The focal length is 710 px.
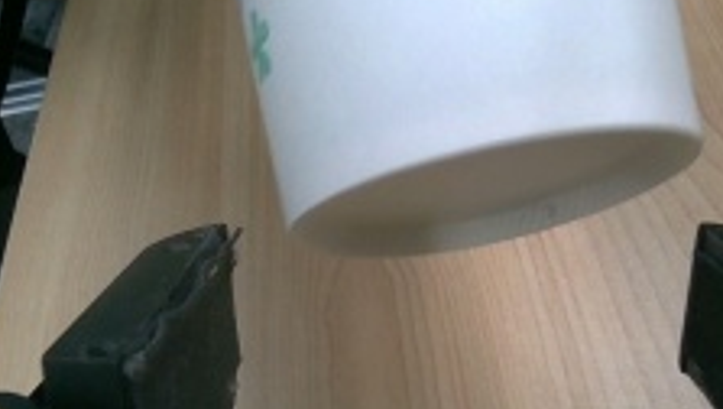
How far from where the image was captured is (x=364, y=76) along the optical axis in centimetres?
8.0

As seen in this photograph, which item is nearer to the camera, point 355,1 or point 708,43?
point 355,1

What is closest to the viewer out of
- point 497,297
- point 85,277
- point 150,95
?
point 497,297

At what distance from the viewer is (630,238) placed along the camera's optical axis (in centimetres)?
21.4

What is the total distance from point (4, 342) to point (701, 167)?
0.235 meters

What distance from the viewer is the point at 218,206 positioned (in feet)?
0.823

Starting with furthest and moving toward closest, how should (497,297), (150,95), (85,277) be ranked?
(150,95)
(85,277)
(497,297)

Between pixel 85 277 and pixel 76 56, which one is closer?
pixel 85 277

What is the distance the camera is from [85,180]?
271 millimetres

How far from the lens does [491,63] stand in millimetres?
77

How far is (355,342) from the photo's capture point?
209 mm

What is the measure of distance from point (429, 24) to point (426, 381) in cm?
14.0

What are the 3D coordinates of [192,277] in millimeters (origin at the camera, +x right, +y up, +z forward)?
(-20, -9, 86)

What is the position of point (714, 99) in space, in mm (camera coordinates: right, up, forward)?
(125, 37, 242)

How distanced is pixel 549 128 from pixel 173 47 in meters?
0.260

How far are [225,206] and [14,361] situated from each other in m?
0.083

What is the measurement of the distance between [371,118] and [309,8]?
1.5 cm

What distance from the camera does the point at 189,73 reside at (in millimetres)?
296

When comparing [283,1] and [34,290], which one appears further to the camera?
[34,290]

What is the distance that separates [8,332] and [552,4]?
0.718 feet

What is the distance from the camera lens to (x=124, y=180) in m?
0.267

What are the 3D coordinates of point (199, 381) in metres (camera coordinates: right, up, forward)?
(-0.019, -0.021, 0.084)

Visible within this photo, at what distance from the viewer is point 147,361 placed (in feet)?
0.228
